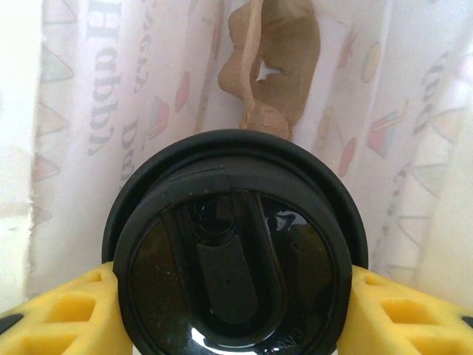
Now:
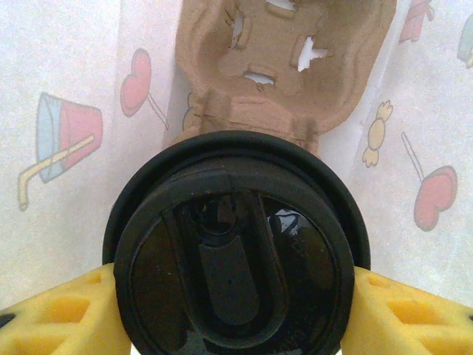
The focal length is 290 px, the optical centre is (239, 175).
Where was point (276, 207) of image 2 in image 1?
moved
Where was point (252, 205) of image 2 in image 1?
moved
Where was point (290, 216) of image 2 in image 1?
moved
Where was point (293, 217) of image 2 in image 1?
moved
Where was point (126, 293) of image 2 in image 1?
on the gripper
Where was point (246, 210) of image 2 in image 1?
moved
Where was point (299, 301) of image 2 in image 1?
moved
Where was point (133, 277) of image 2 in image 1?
on the gripper
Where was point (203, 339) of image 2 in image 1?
moved
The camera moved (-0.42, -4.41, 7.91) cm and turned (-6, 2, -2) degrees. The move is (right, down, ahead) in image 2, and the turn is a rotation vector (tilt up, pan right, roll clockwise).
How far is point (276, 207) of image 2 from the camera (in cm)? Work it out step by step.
Match in image 1: it moved, so can't triangulate
Estimated depth ~ 7.8 cm
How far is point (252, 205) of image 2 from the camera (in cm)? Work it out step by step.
Match in image 1: it moved, so can't triangulate
Estimated depth ~ 7.7 cm
